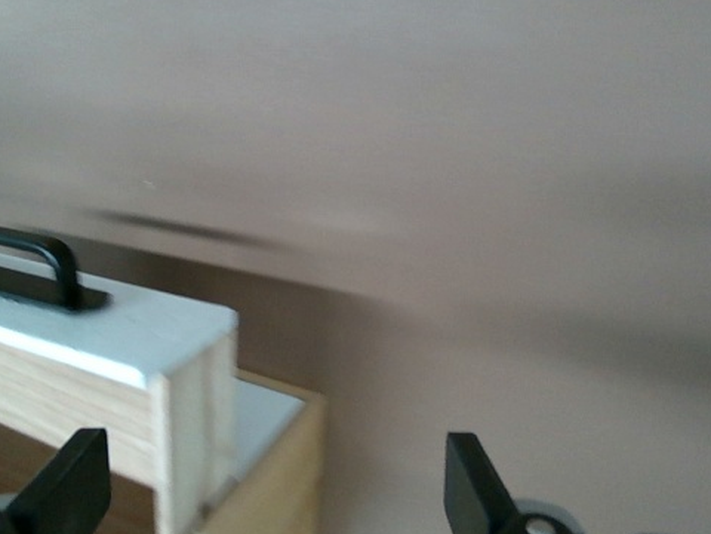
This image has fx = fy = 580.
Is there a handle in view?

Yes, there is a black handle at the left.

Estimate the camera's range to the point at (329, 149). I need it in m. Round it. Just the number.

0.39

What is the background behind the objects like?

It is a plain, smooth greyish-beige surface with soft shadows on it.

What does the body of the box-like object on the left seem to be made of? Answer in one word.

Wood

depth from camera for the panel at (64, 319)
I need it in m. Round it. Just the number.

0.29

